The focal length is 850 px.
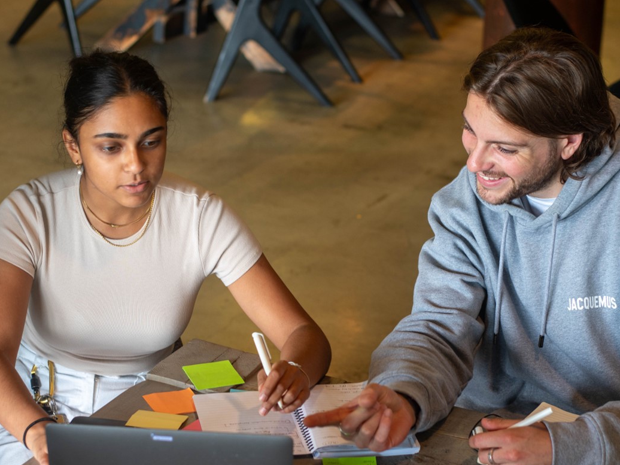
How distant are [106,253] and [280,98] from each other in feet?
11.3

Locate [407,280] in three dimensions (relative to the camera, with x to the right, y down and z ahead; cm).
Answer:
(38, 19, 333)

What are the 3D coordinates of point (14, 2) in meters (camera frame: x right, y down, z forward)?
(-2.26, -1.76, 6.55)

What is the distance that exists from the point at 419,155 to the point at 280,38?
1797mm

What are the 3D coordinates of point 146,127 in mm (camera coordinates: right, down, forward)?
(-312, -201, 1627)

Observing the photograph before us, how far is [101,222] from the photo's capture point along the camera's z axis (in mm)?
1713

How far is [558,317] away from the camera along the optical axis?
1585mm

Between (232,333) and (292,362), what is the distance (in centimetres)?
148

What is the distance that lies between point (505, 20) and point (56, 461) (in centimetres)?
317

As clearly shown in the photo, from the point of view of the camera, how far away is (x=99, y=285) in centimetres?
171

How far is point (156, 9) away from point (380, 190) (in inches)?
85.1

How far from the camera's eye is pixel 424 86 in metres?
5.29

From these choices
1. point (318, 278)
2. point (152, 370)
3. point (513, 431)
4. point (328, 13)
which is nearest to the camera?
point (513, 431)

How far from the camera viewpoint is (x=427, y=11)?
6.96m

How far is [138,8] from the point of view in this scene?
5.28 meters

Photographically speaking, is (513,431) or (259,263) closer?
(513,431)

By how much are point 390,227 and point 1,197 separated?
5.74 ft

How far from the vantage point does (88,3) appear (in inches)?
222

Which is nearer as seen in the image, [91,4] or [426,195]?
[426,195]

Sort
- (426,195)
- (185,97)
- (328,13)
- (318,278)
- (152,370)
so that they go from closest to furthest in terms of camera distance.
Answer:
(152,370), (318,278), (426,195), (185,97), (328,13)

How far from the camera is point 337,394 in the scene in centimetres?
150

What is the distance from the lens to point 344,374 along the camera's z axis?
2.81 metres

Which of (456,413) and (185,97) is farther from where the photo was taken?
(185,97)
